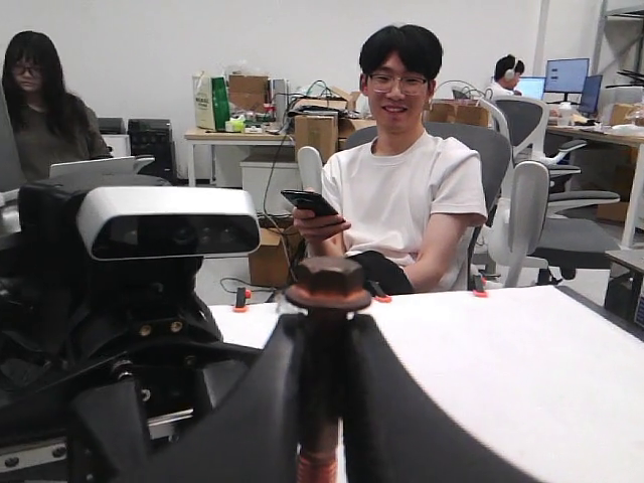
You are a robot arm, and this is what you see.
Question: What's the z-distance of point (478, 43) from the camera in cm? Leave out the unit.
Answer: 379.9

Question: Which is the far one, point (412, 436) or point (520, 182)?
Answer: point (520, 182)

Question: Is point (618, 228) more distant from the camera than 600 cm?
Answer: No.

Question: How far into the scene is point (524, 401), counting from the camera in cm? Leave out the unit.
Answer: 46.6

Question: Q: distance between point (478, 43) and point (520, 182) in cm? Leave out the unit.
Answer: 301.8

